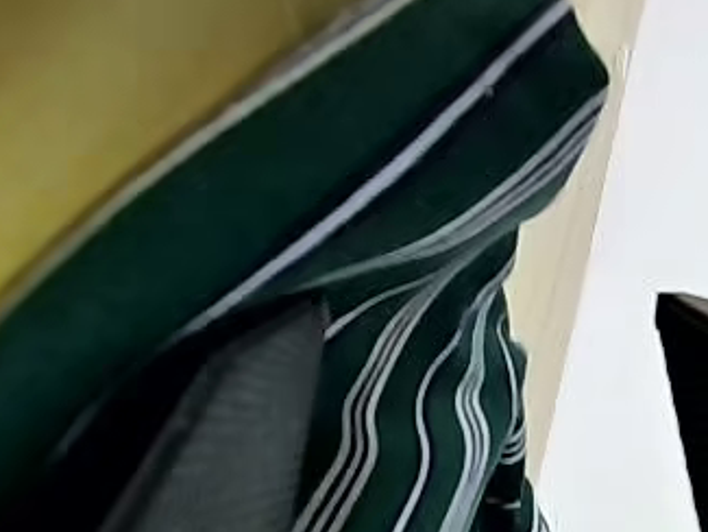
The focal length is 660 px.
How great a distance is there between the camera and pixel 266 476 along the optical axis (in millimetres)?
80

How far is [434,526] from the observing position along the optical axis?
0.15 meters

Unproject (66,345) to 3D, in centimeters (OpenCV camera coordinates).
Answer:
(-2.9, 0.8, 7.1)

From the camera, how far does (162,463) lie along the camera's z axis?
63mm

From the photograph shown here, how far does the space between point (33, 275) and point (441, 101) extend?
60 millimetres

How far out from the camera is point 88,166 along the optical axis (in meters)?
0.07

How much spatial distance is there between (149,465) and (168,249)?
2.5 cm

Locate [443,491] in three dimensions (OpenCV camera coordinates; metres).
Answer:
(0.020, 0.051, 0.149)

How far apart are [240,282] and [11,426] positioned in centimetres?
2.7

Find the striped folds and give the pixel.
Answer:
(438, 206)

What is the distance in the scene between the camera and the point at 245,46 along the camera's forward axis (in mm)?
88

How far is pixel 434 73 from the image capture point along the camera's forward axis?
0.10 meters

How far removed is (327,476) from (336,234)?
53 mm

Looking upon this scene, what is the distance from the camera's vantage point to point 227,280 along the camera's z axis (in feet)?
0.26

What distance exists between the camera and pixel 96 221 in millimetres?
73
